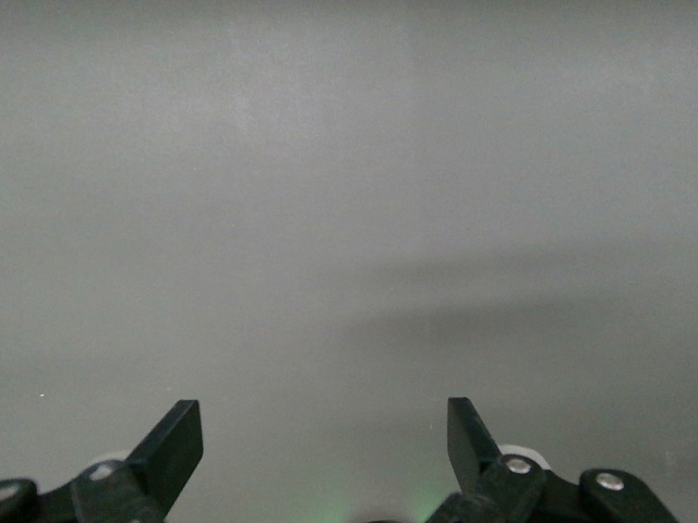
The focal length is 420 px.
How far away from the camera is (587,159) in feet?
1.767

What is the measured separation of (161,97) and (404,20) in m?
0.312

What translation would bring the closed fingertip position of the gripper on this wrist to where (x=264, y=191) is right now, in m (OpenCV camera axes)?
(-0.104, -0.160, 0.386)

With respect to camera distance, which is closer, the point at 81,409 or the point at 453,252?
the point at 453,252

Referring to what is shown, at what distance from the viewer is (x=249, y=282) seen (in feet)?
1.902

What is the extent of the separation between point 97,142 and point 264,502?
58.0cm

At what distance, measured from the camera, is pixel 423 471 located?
649mm

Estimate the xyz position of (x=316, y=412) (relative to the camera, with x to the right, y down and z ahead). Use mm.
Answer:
(-53, 217, 626)

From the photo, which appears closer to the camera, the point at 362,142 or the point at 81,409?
the point at 362,142

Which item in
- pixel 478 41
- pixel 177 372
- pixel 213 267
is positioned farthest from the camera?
pixel 177 372

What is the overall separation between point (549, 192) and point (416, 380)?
12.46 inches

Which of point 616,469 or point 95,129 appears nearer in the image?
point 95,129

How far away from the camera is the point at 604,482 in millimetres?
97

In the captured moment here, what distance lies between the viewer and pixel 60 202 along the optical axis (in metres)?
0.554

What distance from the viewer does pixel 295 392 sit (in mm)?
619

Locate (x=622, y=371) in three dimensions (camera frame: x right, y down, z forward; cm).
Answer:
(39.2, 15.2, 60.8)

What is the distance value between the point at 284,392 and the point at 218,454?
150 millimetres

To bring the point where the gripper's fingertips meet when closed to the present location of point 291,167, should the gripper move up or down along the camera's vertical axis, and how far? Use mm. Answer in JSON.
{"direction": "up", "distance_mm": 189}

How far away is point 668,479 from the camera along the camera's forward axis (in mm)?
651

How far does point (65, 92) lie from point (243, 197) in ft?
0.828

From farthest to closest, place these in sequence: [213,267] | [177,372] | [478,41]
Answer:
[177,372] > [213,267] > [478,41]

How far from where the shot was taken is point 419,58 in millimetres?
512

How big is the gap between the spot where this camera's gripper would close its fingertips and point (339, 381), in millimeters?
462

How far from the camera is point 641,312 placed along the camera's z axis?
0.587 metres

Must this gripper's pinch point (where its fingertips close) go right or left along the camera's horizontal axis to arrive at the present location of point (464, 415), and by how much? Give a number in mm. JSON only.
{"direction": "right", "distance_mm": 46}

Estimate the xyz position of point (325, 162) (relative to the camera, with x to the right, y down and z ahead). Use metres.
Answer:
(-0.034, -0.132, 0.541)

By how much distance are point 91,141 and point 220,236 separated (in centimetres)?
20.2
